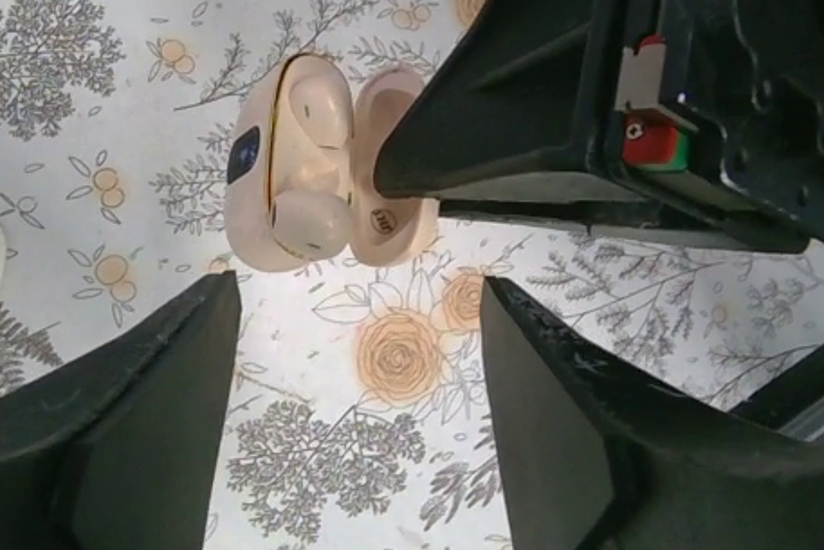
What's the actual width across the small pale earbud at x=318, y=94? It's about 14 mm across.
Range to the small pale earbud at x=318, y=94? Maybe 184 mm.
